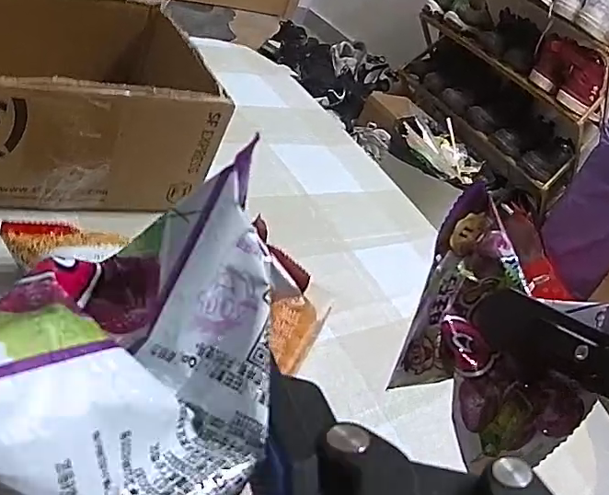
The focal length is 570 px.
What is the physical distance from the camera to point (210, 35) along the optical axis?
244.0cm

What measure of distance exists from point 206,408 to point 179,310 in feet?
0.061

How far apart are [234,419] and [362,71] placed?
254.4cm

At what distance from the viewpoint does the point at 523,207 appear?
1918 mm

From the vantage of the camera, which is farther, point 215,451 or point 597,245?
point 597,245

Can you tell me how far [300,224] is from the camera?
0.580 m

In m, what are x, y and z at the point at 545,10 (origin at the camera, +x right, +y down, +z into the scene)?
(0.902, -0.768, 1.756)

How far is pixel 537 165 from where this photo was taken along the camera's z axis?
1.918 metres

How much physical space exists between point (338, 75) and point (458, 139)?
60.2 centimetres

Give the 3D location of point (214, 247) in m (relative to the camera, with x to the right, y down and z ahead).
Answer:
(-0.017, 0.000, 0.104)

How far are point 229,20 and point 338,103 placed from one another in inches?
37.41

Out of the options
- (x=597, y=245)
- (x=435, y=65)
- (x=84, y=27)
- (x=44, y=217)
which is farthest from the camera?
(x=435, y=65)

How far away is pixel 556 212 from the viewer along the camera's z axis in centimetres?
188.6

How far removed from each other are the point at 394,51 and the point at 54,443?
2.928 metres

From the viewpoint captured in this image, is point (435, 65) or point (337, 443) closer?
point (337, 443)

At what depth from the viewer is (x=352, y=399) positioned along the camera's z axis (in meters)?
0.437

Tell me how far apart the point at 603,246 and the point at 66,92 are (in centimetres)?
185.4

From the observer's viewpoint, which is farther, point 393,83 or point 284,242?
point 393,83

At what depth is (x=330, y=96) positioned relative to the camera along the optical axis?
2201 mm

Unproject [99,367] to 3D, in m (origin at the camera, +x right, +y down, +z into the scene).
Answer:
(-0.032, 0.020, 0.086)

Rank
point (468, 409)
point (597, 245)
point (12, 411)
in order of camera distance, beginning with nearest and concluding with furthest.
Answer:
1. point (12, 411)
2. point (468, 409)
3. point (597, 245)

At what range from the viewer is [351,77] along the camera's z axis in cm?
231.1

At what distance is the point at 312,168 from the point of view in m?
0.676
